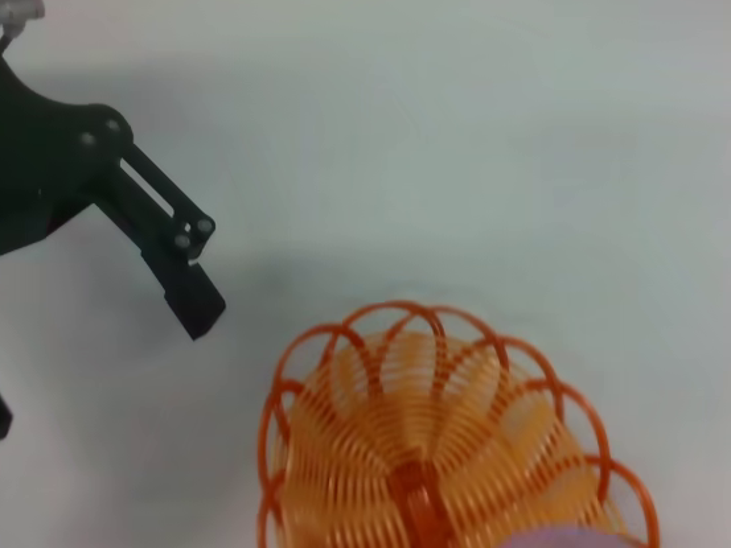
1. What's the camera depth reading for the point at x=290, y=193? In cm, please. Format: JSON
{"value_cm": 38.5}
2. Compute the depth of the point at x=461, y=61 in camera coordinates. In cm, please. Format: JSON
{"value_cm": 44.7}
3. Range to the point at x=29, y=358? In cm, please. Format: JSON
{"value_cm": 32.6}
